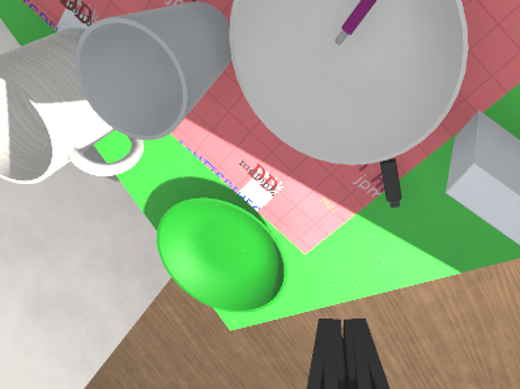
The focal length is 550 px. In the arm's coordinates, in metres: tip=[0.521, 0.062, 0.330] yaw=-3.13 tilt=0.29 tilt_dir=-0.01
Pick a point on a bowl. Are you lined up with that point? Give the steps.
Bowl: at (352, 78)
Where the gripper would land: (438, 45)
Offset right in the picture ≈ -0.060 m
Offset up in the picture ≈ -0.033 m
Picture right, in the arm's axes = (cos(yaw), sin(yaw)) = (cos(-3.13), sin(-3.13)) = (-1.000, -0.012)
Picture up, in the arm's axes = (-sin(yaw), cos(yaw)) = (0.012, -1.000)
Move = offset right * picture right + offset up * picture up = -0.060 * (-1.000, -0.012) + (-0.033) * (0.012, -1.000) = (0.060, 0.034) m
Target = tip + move = (0.521, 0.062) + (0.060, 0.034) = (0.581, 0.096) m
Distance to move = sqrt(0.060^2 + 0.034^2) = 0.069 m
Lined up (within 0.02 m)? 0.069 >= 0.02, so no
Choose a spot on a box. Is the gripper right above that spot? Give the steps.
Box: at (501, 179)
Where the gripper would land: (438, 45)
Offset right in the picture ≈ 0.052 m
Offset up in the picture ≈ -0.058 m
Picture right, in the arm's axes = (cos(yaw), sin(yaw)) = (cos(-3.13), sin(-3.13)) = (-1.000, -0.012)
Picture up, in the arm's axes = (-sin(yaw), cos(yaw)) = (0.012, -1.000)
Move = offset right * picture right + offset up * picture up = 0.052 * (-1.000, -0.012) + (-0.058) * (0.012, -1.000) = (-0.053, 0.057) m
Target = tip + move = (0.521, 0.062) + (-0.053, 0.057) = (0.468, 0.119) m
Distance to move = sqrt((-0.053)^2 + 0.057^2) = 0.078 m
Lined up (within 0.02 m)? 0.078 >= 0.02, so no
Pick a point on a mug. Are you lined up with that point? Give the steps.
Mug: at (59, 105)
Where the gripper would land: (438, 45)
Offset right in the picture ≈ -0.252 m
Offset up in the picture ≈ -0.043 m
Picture right, in the arm's axes = (cos(yaw), sin(yaw)) = (cos(-3.13), sin(-3.13)) = (-1.000, -0.012)
Picture up, in the arm's axes = (-sin(yaw), cos(yaw)) = (0.012, -1.000)
Move = offset right * picture right + offset up * picture up = -0.252 * (-1.000, -0.012) + (-0.043) * (0.012, -1.000) = (0.251, 0.046) m
Target = tip + move = (0.521, 0.062) + (0.251, 0.046) = (0.772, 0.108) m
Distance to move = sqrt(0.251^2 + 0.046^2) = 0.255 m
Lined up (within 0.02 m)? 0.255 >= 0.02, so no
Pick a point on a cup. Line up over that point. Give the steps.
Cup: at (144, 69)
Where the gripper would land: (438, 45)
Offset right in the picture ≈ -0.207 m
Offset up in the picture ≈ -0.028 m
Picture right, in the arm's axes = (cos(yaw), sin(yaw)) = (cos(-3.13), sin(-3.13)) = (-1.000, -0.012)
Picture up, in the arm's axes = (-sin(yaw), cos(yaw)) = (0.012, -1.000)
Move = offset right * picture right + offset up * picture up = -0.207 * (-1.000, -0.012) + (-0.028) * (0.012, -1.000) = (0.207, 0.030) m
Target = tip + move = (0.521, 0.062) + (0.207, 0.030) = (0.728, 0.092) m
Distance to move = sqrt(0.207^2 + 0.030^2) = 0.209 m
Lined up before the move (within 0.02 m)? 0.209 >= 0.02, so no
